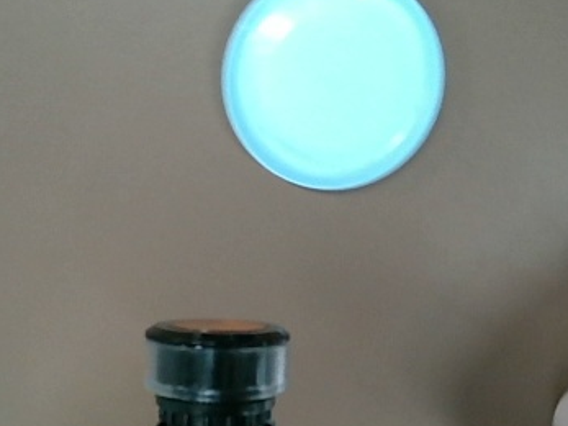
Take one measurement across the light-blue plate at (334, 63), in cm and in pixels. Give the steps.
True size ≈ 19.0 cm
Opposite edges: (223, 77), (444, 77)
Apparent size = 444 - 223 = 221 px
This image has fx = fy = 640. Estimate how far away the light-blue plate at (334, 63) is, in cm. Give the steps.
Distance = focal length * true size / apparent size = 640 * 19.0 / 221 = 55.0 cm
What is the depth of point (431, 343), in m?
0.616
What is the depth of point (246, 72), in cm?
55.9
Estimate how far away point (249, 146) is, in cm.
56.6
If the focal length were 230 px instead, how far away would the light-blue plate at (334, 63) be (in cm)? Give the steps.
Distance = focal length * true size / apparent size = 230 * 19.0 / 221 = 19.8 cm
